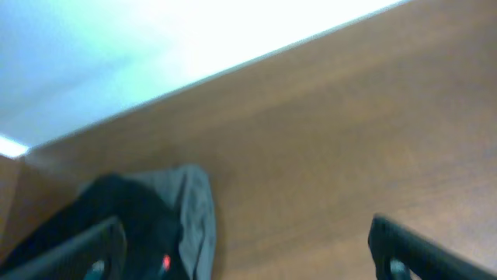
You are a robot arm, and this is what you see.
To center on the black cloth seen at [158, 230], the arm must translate left.
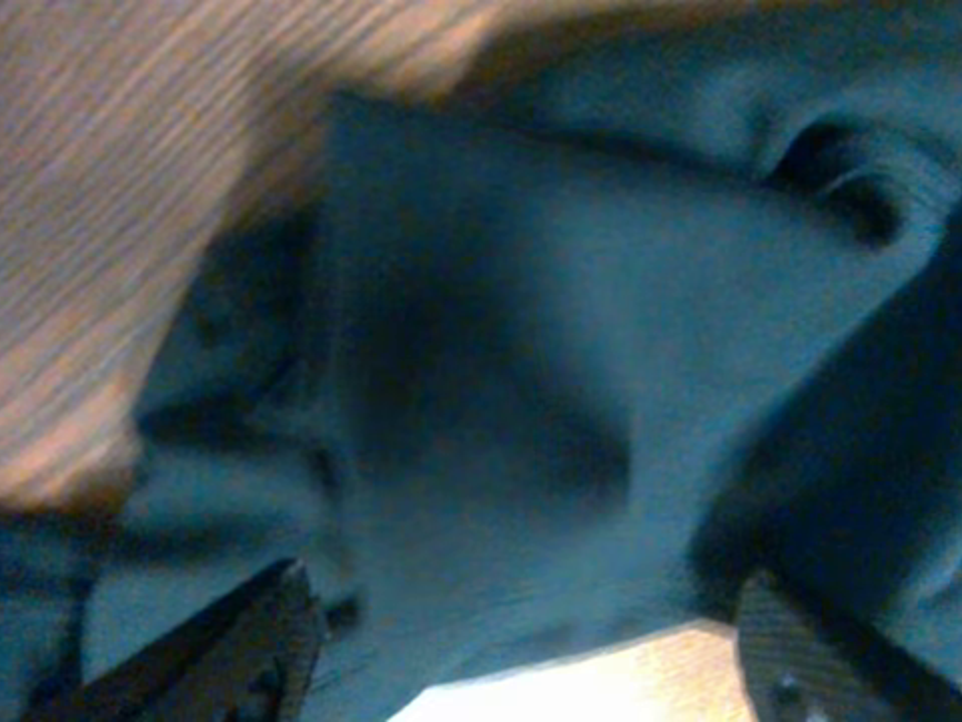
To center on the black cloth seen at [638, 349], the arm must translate right.
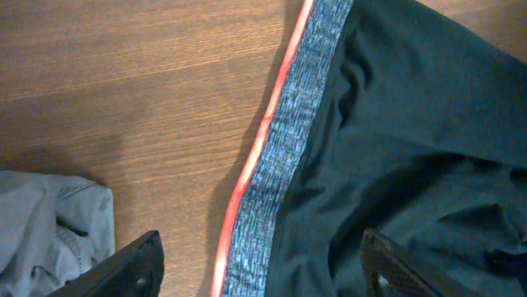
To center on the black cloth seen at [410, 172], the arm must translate right.
